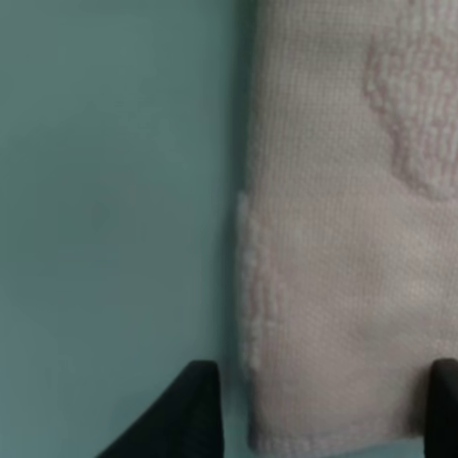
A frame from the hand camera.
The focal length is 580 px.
The distance separating the cloth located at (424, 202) from the fingertips is 4 centimeters.
